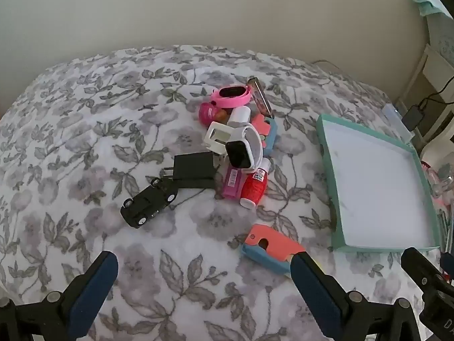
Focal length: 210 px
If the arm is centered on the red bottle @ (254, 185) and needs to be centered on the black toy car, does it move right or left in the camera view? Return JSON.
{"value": "left"}
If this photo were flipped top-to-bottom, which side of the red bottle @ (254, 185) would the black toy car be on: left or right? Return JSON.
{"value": "left"}
